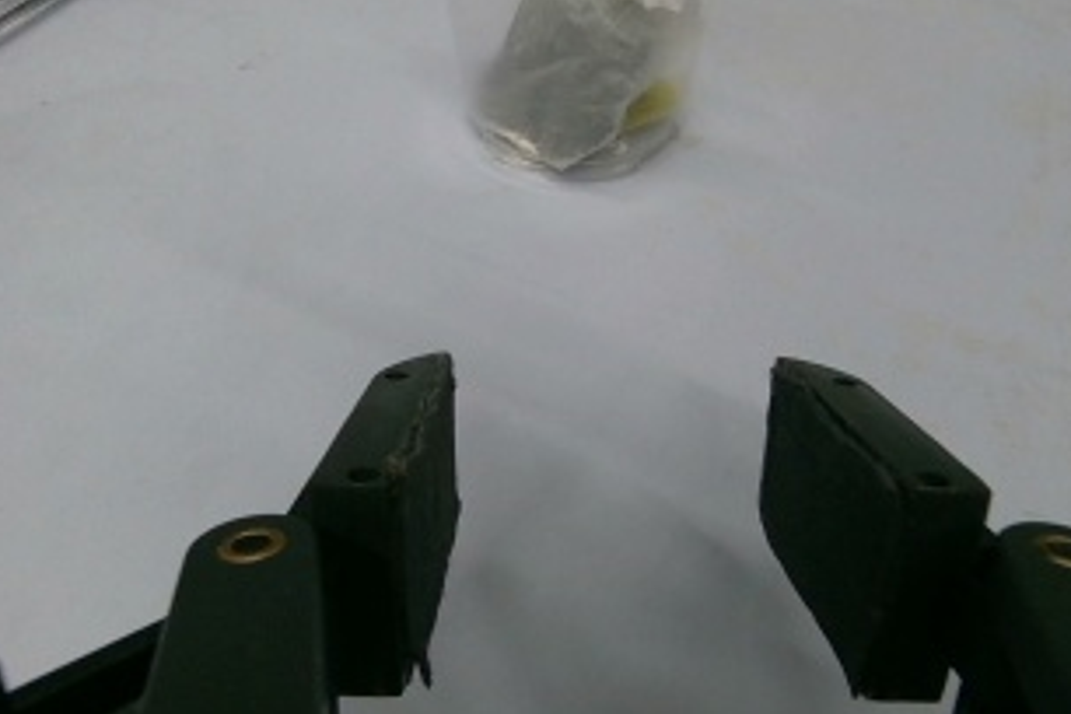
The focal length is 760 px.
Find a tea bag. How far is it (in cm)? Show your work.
Pixel: (589, 71)
Opposite edges: (488, 71), (684, 71)
Apparent span = 684 - 488 = 196 px
Real span ≈ 4.2 cm
Distance from the camera = focal length × real span / apparent span = 760 × 4.2 / 196 = 16.3 cm
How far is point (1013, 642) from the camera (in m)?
0.061
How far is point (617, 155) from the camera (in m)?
0.161
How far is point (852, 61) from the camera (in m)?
0.186
